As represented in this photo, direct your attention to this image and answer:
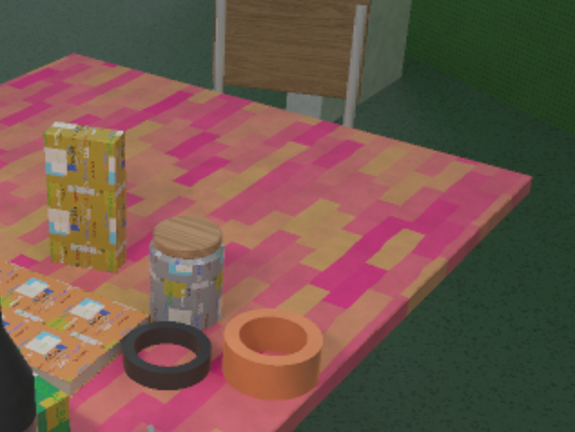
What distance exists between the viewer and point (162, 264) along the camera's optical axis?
1186 millimetres

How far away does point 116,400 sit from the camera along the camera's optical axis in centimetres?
110.6

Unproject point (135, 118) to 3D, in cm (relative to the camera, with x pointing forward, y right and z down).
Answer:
(178.2, -26.2, -16.9)

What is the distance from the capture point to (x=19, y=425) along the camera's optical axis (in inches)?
32.22

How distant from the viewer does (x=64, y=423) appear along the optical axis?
3.272 feet

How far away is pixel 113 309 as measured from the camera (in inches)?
48.17

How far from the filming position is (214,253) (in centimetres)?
119.7

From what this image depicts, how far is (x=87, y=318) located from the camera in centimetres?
120.2

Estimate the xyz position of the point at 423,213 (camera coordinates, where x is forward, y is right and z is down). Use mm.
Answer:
(1539, 192, -3)

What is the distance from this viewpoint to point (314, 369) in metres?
1.14

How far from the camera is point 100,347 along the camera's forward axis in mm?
1154
